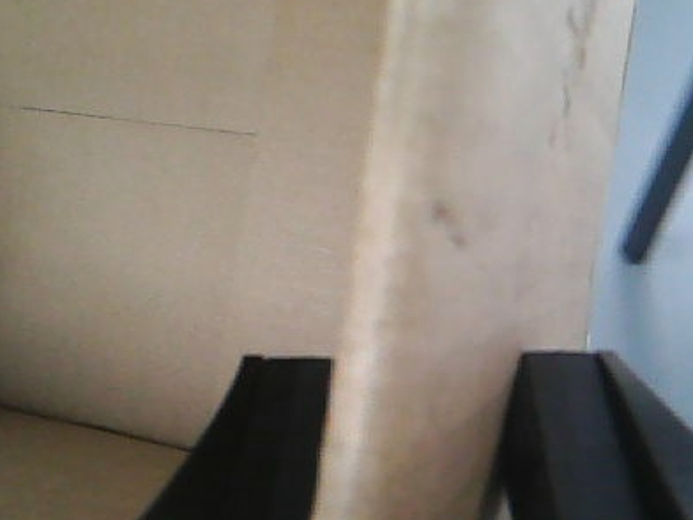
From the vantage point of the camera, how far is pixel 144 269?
361 mm

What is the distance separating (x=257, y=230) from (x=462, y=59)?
26.7 centimetres

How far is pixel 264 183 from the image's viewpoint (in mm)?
340

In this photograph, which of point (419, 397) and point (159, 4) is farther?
point (159, 4)

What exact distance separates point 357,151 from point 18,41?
166mm

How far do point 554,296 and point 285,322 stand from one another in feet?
0.666

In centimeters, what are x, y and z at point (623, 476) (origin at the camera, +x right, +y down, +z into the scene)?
(2.8, 2.2, 8.9)

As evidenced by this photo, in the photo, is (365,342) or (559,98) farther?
(559,98)

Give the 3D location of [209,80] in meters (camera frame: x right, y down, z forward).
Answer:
(-0.055, -0.072, 0.349)

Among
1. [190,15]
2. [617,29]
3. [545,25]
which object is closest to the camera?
[545,25]

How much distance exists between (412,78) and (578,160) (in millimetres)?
84

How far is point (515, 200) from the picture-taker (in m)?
0.104

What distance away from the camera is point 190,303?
35.4 cm

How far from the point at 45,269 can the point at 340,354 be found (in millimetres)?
333

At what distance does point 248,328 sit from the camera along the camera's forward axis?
343mm

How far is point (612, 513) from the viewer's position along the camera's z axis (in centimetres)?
8.4

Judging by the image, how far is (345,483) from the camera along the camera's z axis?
7.4 cm

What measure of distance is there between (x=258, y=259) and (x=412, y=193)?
0.268 m

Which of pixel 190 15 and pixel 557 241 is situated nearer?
pixel 557 241

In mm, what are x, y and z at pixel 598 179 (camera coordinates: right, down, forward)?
(57, -18, 195)

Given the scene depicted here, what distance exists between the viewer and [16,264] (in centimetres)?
38.9

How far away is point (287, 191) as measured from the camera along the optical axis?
1.098ft

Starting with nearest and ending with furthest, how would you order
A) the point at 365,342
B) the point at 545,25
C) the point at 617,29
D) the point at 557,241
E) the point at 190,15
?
the point at 365,342
the point at 545,25
the point at 557,241
the point at 617,29
the point at 190,15
